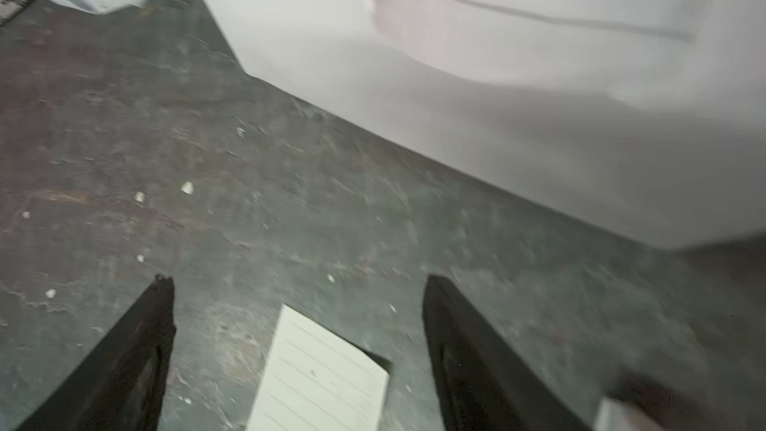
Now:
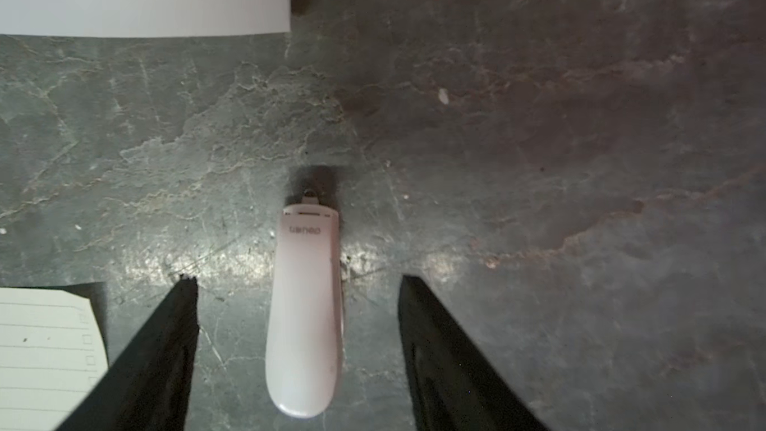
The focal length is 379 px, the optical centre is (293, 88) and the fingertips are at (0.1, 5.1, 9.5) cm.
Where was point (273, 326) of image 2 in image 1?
out of view
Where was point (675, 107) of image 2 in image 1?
out of view
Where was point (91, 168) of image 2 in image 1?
[422, 268]
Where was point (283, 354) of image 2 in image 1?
out of view
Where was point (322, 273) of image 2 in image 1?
out of view
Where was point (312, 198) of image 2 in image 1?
[639, 408]
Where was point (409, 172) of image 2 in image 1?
out of view
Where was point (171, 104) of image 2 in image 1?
[511, 253]
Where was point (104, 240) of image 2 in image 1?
[411, 330]
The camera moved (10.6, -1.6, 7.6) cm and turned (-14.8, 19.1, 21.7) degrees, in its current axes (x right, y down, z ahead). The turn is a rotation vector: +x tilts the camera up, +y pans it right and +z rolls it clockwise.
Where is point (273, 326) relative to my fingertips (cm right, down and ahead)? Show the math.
Same point in image 1: out of view, so can't triangulate
Depth by eye ~ 13.0 cm
Right of the camera ~ -0.7 cm
Down from the camera ~ 7.6 cm
Offset = (right, down, depth) - fingertips = (-0.7, 7.6, 13.0) - (0.1, 5.1, 9.5) = (-0.8, 2.5, 3.5) cm
Would the fingertips close on that exact spot? no
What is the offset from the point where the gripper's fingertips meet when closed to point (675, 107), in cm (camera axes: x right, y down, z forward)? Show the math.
Same point in image 1: out of view, so can't triangulate
Depth by eye ~ 13.7 cm
Right of the camera = (x - centre x) * depth / focal length = (675 - 293) * 13.7 / 379 = 13.8 cm
Down from the camera = (y - centre y) * depth / focal length = (107 - 88) * 13.7 / 379 = 0.7 cm
Offset = (right, down, depth) - fingertips = (13.8, 0.7, 13.7) - (0.1, 5.1, 9.5) = (13.7, -4.4, 4.2) cm
Would the fingertips close on that exact spot? no
